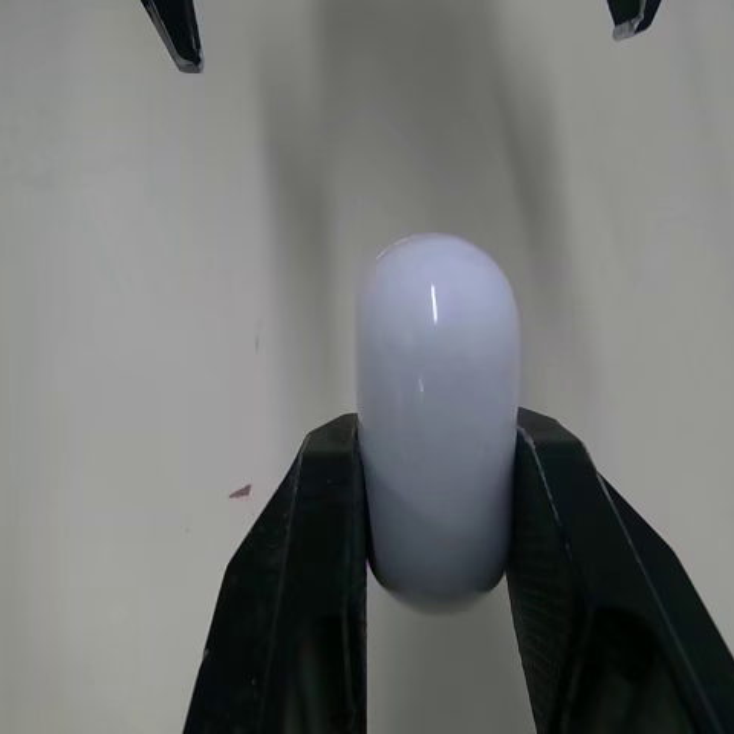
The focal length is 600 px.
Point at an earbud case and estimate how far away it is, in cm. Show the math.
Location: (438, 398)
Edges: (438, 234), (438, 610)
Apparent span = 610 − 234 = 376 px
Real span ≈ 4.9 cm
Distance = focal length × real span / apparent span = 600 × 4.9 / 376 = 7.8 cm
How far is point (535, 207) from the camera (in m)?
0.205
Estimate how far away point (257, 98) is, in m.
0.200
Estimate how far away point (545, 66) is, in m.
0.217
